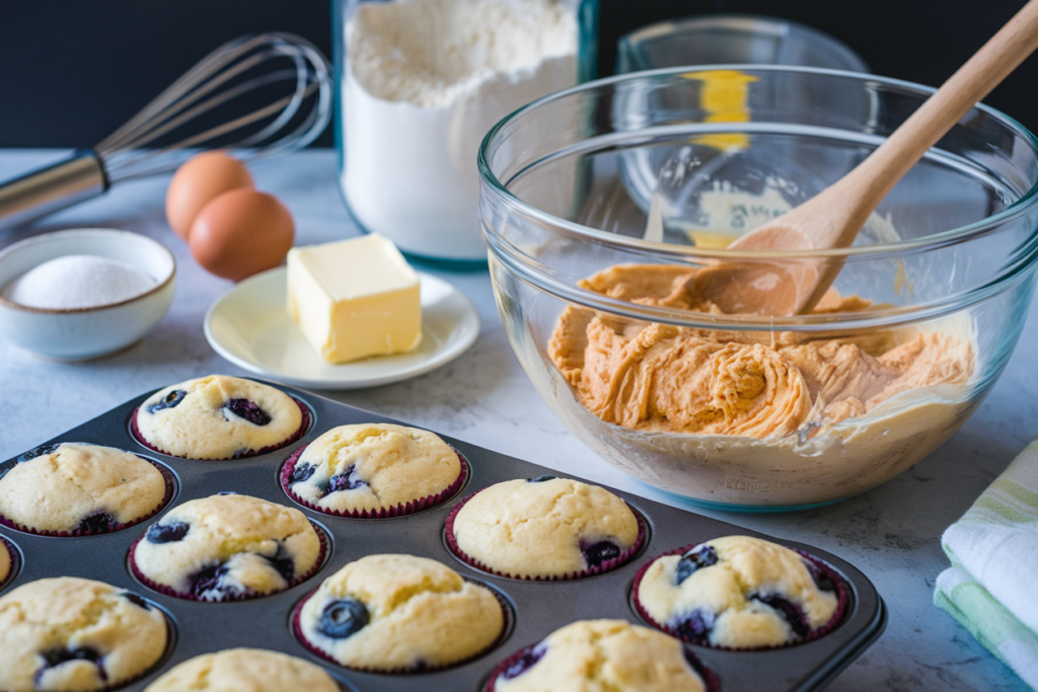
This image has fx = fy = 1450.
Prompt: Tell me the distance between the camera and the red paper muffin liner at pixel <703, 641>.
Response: 0.465 m from the camera.

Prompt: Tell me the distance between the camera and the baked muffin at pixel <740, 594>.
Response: 0.471 m from the camera.

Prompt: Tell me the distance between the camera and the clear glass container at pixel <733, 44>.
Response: 0.850 m from the camera.

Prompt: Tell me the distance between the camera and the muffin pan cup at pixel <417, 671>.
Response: 0.460 m from the camera.

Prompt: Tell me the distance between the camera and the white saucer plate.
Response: 0.671 m from the camera.

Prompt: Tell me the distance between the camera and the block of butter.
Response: 0.656 m from the camera.

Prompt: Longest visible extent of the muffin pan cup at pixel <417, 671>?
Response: Roughly 0.069 m.

